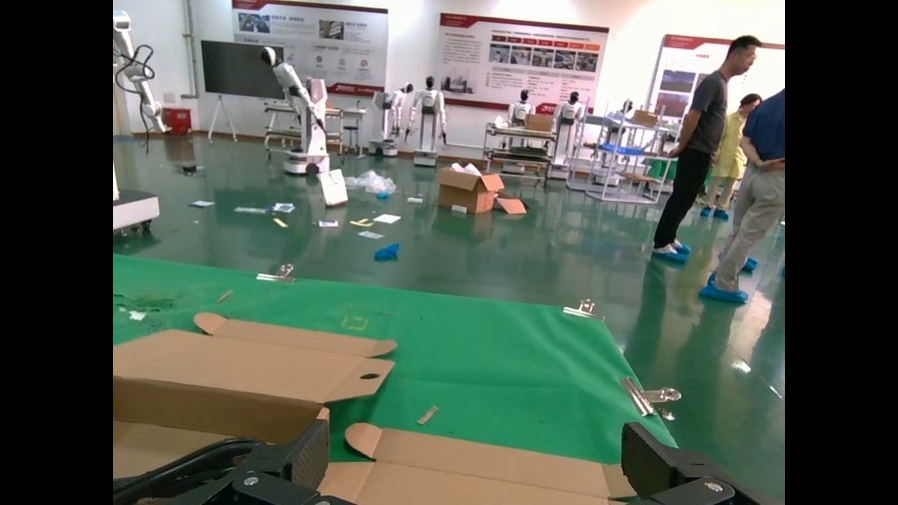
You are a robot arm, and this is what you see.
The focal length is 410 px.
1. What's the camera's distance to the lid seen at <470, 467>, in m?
0.42
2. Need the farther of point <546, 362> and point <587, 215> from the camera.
point <587, 215>
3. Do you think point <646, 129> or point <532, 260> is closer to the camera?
point <532, 260>
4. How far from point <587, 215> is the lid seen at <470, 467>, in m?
4.51
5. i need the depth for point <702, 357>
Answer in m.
2.10
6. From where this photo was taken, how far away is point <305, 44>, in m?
5.70
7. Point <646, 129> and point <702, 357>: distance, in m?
3.66
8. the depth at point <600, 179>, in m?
5.93
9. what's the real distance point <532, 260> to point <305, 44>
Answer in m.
4.69
